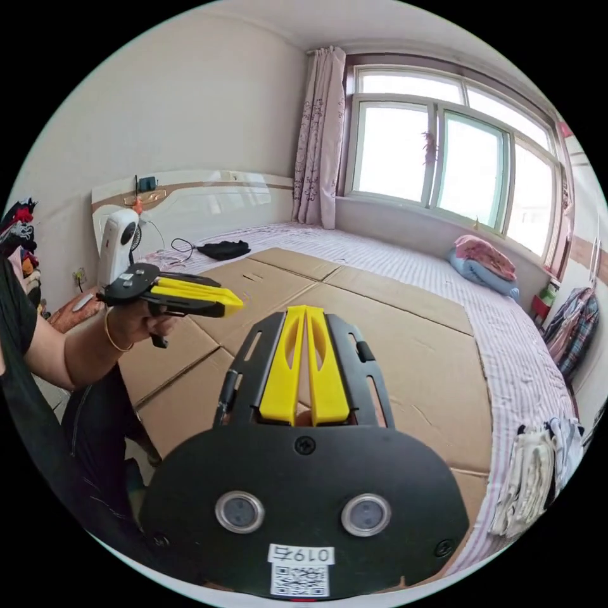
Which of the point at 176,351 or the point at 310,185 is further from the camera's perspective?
the point at 310,185

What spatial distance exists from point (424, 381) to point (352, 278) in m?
0.615

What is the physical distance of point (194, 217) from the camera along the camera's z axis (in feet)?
3.924

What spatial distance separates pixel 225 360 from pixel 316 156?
2.431m

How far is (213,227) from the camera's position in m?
1.382

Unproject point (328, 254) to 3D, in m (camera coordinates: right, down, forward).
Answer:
(0.174, -0.392, 1.229)

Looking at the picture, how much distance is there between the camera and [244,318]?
22.66 inches

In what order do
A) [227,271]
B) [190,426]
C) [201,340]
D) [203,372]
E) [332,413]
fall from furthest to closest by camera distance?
1. [227,271]
2. [201,340]
3. [203,372]
4. [190,426]
5. [332,413]

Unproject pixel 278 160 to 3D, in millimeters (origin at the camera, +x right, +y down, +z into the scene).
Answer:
(-310, -1828, 1714)

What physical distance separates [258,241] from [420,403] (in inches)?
59.90

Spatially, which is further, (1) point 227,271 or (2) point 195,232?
(2) point 195,232

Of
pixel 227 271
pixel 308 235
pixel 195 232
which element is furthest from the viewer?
pixel 308 235

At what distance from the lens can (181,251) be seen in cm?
110.2

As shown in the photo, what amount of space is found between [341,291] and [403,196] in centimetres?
197.4

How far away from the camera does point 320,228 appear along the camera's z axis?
2022mm

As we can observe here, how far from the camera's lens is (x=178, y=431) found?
0.811 feet

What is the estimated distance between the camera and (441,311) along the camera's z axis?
66.4 cm

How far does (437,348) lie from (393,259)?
1013 millimetres

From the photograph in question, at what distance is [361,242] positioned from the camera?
1681 mm

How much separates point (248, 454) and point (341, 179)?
2.694 meters

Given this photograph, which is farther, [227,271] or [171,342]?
[227,271]

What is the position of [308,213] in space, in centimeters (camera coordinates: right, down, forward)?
(6.1, -126.1, 214.0)

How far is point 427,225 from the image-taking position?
1554 mm
